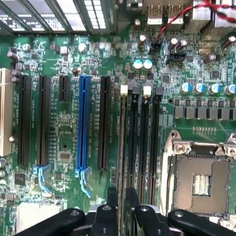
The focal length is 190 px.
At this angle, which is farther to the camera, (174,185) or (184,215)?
(174,185)

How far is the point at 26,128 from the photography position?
0.625ft

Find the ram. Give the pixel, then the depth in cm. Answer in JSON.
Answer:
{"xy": [121, 138], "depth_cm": 17.8}

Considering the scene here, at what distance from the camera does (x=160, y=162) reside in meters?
0.19

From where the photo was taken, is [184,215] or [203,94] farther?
[203,94]

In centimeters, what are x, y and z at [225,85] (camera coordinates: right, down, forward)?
(10.1, -3.1, 18.9)

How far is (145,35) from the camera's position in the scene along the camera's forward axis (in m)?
0.19

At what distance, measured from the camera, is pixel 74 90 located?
0.635ft

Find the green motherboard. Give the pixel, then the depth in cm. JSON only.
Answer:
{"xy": [67, 128], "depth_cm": 19.4}

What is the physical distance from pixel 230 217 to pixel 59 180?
17.0 centimetres

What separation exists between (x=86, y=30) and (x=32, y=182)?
0.533ft

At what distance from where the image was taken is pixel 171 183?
19.0 cm

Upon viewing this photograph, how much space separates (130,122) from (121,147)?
0.03 metres

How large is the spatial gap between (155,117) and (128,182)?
0.07 metres

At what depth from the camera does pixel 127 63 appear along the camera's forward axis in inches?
7.56

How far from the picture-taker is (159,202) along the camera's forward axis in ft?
0.62

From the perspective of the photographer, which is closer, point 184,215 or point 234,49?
point 184,215

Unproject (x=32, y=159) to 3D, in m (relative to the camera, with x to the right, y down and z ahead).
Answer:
(-0.089, 0.043, 0.195)

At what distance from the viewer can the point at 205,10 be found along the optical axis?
0.16 meters
